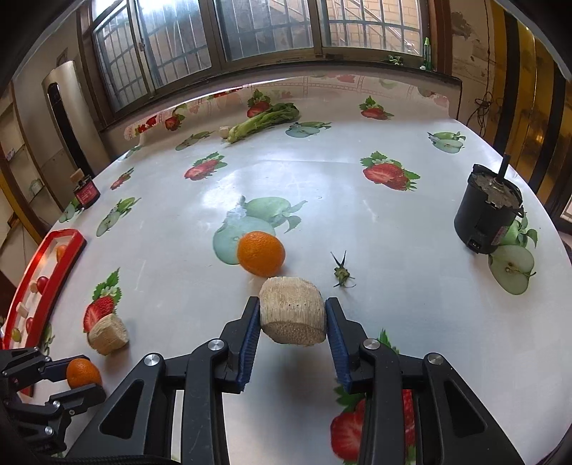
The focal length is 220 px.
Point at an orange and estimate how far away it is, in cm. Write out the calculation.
Pixel: (261, 254)
Edge pixels: (238, 242), (282, 264)
Apparent size = √((282 - 238)² + (264 - 242)²) = 49 px
True size ≈ 3.6 cm
Distance from the camera = focal length · true size / apparent size = 220 · 3.6 / 49 = 16.2 cm
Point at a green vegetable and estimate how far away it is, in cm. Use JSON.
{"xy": [279, 113], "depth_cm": 37.9}
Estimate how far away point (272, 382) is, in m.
0.117
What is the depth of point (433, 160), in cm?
25.9
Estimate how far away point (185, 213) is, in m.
0.240
